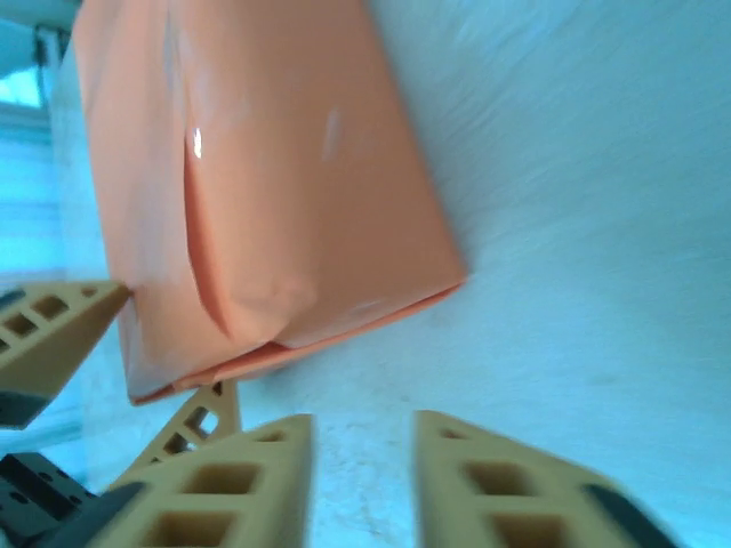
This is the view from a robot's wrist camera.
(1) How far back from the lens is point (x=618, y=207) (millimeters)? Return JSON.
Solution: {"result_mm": 119}
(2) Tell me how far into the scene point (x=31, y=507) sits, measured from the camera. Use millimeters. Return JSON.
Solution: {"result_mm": 152}
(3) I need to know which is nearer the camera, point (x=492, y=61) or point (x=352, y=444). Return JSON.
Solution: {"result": "point (x=492, y=61)"}
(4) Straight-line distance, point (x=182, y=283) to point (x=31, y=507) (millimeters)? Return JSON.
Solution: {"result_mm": 93}
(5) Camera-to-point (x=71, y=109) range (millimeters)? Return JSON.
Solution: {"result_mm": 571}
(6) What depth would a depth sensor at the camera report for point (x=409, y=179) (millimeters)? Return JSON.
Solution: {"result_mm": 144}
